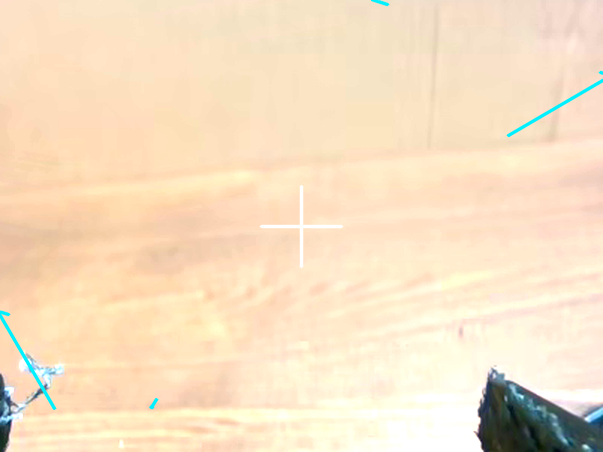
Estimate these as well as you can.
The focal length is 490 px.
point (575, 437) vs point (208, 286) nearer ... Point (575, 437)
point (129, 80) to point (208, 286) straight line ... 31 centimeters
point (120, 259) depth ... 46 centimeters
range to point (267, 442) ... 28 centimeters
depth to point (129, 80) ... 57 centimeters
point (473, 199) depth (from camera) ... 51 centimeters
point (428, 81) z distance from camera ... 59 centimeters
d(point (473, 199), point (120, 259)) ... 36 centimeters
